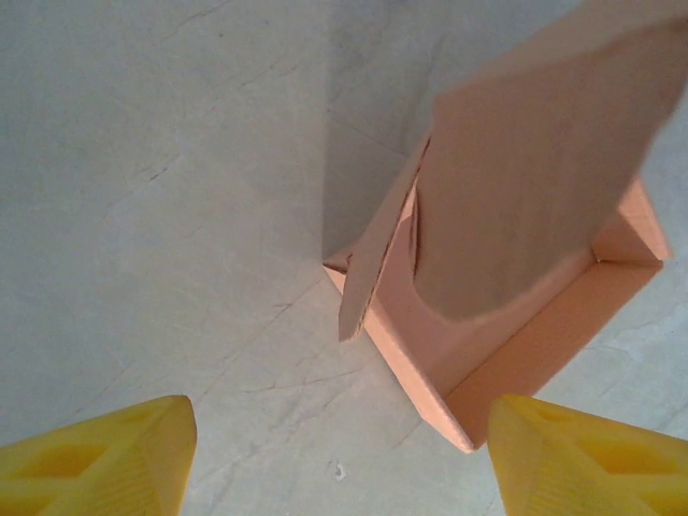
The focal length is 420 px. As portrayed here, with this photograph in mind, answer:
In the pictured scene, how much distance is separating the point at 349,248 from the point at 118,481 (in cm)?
15.0

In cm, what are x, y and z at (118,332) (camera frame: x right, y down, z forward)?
(-9.1, 3.0, 17.4)

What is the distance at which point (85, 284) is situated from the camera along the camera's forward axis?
0.168 meters

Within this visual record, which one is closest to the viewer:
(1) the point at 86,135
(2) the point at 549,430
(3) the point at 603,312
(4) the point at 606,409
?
(2) the point at 549,430

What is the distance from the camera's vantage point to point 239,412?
0.194 m

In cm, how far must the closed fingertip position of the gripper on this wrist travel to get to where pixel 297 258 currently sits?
11.2

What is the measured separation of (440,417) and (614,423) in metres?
0.119

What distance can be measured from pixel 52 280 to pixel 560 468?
0.586 ft

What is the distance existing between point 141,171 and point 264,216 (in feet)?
0.176

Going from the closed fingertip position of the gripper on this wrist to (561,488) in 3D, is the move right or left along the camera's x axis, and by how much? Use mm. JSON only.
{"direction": "right", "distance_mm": 34}

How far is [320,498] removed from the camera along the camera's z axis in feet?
0.698

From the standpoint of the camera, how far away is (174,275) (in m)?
0.179

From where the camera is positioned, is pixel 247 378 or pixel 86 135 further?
pixel 247 378

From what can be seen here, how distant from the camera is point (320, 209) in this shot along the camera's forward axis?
0.652 feet

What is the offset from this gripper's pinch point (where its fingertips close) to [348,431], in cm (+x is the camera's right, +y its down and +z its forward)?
(0.5, 5.3, 12.2)

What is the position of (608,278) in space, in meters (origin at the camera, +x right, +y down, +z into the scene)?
(0.156, 0.011, 0.241)

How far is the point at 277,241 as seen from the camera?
19.3cm

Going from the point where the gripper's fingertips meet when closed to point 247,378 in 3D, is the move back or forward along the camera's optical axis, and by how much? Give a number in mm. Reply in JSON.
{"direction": "forward", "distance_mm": 101}

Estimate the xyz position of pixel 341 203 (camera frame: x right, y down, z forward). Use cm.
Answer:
(0.2, -2.7, 20.2)

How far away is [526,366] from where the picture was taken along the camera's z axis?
0.725 feet

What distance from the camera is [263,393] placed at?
19.8 centimetres

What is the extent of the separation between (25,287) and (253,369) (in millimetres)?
97

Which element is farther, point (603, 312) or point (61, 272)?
point (603, 312)

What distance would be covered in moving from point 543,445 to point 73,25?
20.1 cm

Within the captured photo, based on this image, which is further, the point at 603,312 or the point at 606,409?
the point at 606,409

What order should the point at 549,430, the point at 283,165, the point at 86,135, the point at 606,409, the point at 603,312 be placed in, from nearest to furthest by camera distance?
1. the point at 549,430
2. the point at 86,135
3. the point at 283,165
4. the point at 603,312
5. the point at 606,409

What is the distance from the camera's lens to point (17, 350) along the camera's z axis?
0.532ft
